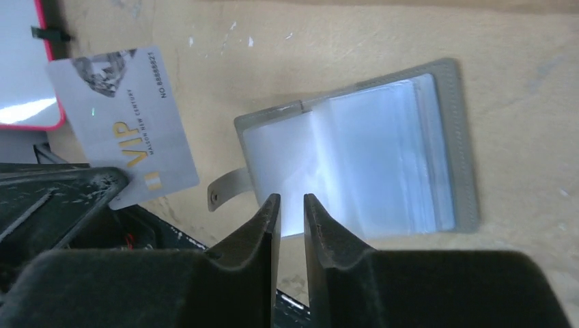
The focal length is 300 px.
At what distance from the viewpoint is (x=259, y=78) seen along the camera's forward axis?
23.9cm

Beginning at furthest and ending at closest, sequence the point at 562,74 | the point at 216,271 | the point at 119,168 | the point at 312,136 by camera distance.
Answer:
1. the point at 312,136
2. the point at 119,168
3. the point at 562,74
4. the point at 216,271

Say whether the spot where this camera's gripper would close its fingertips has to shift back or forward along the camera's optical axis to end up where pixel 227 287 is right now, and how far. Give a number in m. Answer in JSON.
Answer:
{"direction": "back", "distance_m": 0.103}

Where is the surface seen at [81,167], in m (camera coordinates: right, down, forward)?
(-0.118, -0.001, 0.162)

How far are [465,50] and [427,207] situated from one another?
91 mm

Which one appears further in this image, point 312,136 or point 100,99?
point 312,136

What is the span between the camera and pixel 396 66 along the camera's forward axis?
18.0 cm

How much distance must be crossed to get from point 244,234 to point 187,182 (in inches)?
4.27

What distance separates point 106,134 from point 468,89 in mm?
202

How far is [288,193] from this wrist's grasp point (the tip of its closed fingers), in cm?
8.2

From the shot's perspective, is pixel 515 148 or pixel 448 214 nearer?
pixel 515 148

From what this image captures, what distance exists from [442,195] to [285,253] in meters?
0.156

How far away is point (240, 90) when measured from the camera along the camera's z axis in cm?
25.3

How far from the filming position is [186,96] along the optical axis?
29.3 cm

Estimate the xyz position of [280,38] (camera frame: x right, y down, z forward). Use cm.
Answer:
(-1.0, -9.6, 21.8)

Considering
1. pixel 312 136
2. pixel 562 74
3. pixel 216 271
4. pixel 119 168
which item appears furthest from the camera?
pixel 312 136

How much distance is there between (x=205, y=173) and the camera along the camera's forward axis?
31.3 cm

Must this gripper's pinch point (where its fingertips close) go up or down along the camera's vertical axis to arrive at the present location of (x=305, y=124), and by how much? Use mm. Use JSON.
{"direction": "up", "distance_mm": 47}

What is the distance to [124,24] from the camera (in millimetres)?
316

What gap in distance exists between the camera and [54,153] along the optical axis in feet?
1.768

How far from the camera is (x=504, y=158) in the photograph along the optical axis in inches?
6.42

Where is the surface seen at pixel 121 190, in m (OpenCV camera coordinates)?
(-0.103, 0.013, 0.174)

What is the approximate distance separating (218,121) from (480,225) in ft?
0.736

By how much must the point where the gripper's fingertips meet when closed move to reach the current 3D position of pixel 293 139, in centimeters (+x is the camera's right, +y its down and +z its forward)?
(0.0, -3.7, 7.1)

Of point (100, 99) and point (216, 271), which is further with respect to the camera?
point (100, 99)

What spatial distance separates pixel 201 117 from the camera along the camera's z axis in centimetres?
29.1

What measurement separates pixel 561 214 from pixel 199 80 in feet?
0.925
